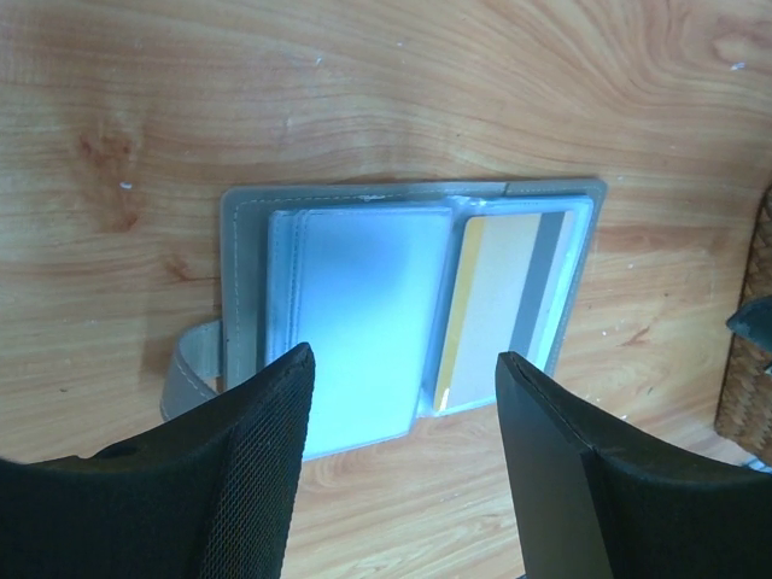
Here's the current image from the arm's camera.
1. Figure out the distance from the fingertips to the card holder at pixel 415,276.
About 4.2 cm straight-line.
